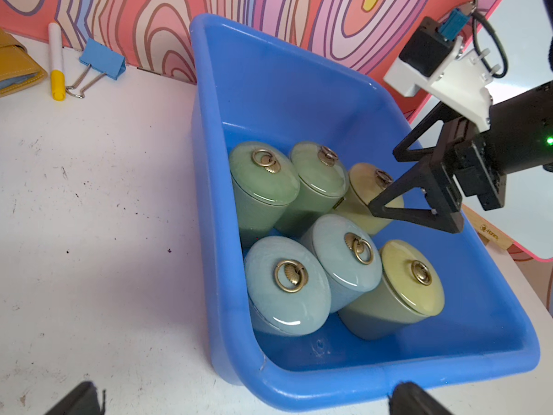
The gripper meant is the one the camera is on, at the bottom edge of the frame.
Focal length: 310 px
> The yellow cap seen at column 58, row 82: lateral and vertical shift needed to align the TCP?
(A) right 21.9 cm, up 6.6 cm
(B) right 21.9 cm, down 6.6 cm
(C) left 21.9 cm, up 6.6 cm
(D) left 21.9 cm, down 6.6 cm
(C) left 21.9 cm, up 6.6 cm
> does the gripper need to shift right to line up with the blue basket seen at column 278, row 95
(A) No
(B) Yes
(B) Yes
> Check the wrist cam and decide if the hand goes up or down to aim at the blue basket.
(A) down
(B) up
(B) up
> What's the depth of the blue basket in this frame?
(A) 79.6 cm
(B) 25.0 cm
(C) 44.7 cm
(C) 44.7 cm
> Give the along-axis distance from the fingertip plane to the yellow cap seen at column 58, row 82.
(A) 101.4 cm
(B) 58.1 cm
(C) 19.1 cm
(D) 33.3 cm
(D) 33.3 cm
